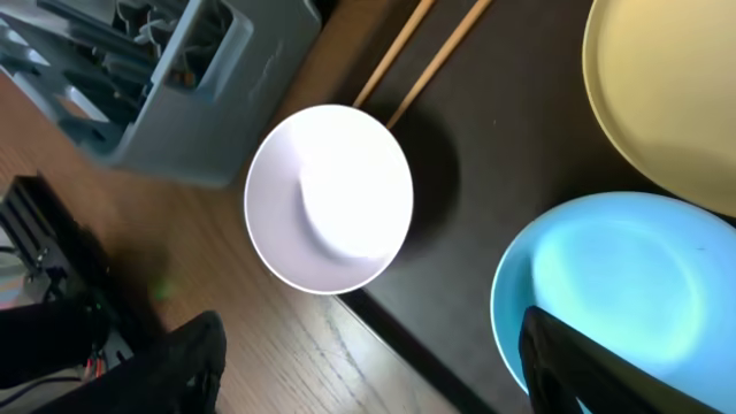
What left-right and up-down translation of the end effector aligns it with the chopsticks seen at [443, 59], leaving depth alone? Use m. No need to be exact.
Right 0.05m / up 0.06m.
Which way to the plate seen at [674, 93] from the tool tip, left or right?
Right.
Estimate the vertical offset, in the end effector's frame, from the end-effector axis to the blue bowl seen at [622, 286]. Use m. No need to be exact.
Down 0.06m.
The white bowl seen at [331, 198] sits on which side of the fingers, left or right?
Left.
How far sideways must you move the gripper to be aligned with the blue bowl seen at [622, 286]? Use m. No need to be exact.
Right 0.15m.
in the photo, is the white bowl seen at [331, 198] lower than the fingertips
No.
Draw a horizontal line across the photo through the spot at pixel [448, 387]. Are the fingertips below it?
No.
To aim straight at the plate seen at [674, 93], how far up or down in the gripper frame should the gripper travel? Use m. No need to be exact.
Up 0.04m.
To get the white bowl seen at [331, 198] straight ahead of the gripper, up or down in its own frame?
Down.
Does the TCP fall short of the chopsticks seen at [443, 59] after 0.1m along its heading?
Yes.
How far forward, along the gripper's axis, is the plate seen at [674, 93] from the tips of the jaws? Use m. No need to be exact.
0.15m.
